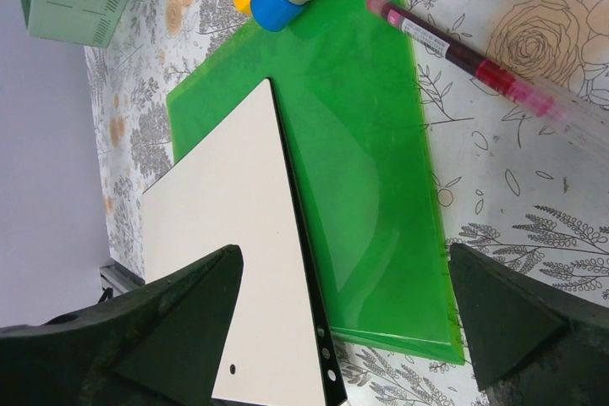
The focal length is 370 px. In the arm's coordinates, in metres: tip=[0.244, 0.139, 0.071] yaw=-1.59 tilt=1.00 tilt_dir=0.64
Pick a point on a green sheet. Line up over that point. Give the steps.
Green sheet: pixel (334, 61)
Going straight down, the gripper lands at: (431, 227)
Gap right in the image ≈ -0.071 m
Gap up in the image ≈ 0.097 m
Image right, in the arm's axes = (cos(yaw), sin(yaw)) = (cos(-1.59), sin(-1.59)) = (-0.019, -1.000)
Image up, in the arm's axes = (-sin(yaw), cos(yaw)) = (1.000, -0.019)
Move = gap right × image right + gap up × image up = -0.071 × (-0.019, -1.000) + 0.097 × (1.000, -0.019) = (0.098, 0.069) m
New position = tip + move = (0.244, 0.139) + (0.098, 0.069) = (0.342, 0.208) m
Distance to move = √(0.098² + 0.069²) = 0.120 m
Already lined up (within 0.02 m)? 0.120 ≥ 0.02, so no
